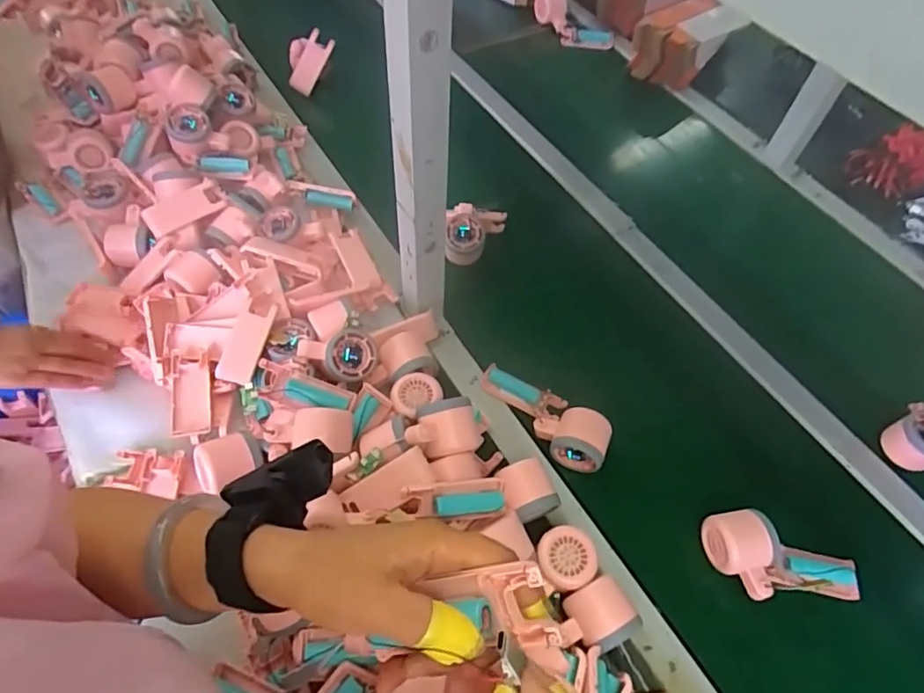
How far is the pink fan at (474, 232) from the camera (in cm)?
79.0
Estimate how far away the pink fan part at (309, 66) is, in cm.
96.9
